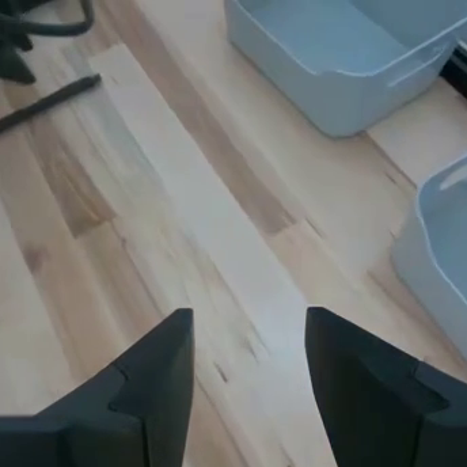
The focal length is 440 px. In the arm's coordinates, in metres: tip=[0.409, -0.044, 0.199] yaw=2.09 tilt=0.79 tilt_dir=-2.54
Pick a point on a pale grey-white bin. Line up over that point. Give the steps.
Pale grey-white bin: pixel (352, 54)
Going straight down, the gripper lands at: (249, 401)
Error right in the picture ≈ 0.108 m
Error up in the picture ≈ 0.310 m
Picture right, in the arm's axes = (cos(yaw), sin(yaw)) = (cos(2.09), sin(2.09)) = (-0.496, 0.868)
Picture up, in the arm's axes = (-sin(yaw), cos(yaw)) = (-0.868, -0.496)
Move = error right * picture right + error up * picture up = 0.108 * (-0.496, 0.868) + 0.310 * (-0.868, -0.496) = (-0.323, -0.060) m
Goal = tip + move = (0.409, -0.044) + (-0.323, -0.060) = (0.086, -0.104) m
Length of the move = sqrt((-0.323)^2 + (-0.060)^2) = 0.329 m
Lined up before the move (within 0.02 m)? 0.329 >= 0.02, so no
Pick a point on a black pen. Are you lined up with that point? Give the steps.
Black pen: pixel (90, 82)
Going straight down, the gripper lands at: (249, 401)
Error right in the picture ≈ -0.145 m
Error up in the picture ≈ 0.296 m
Picture right, in the arm's axes = (cos(yaw), sin(yaw)) = (cos(2.09), sin(2.09)) = (-0.496, 0.868)
Picture up, in the arm's axes = (-sin(yaw), cos(yaw)) = (-0.868, -0.496)
Move = error right * picture right + error up * picture up = -0.145 * (-0.496, 0.868) + 0.296 * (-0.868, -0.496) = (-0.185, -0.273) m
Goal = tip + move = (0.409, -0.044) + (-0.185, -0.273) = (0.224, -0.317) m
Length of the move = sqrt((-0.185)^2 + (-0.273)^2) = 0.330 m
Lined up (within 0.02 m)? 0.330 >= 0.02, so no
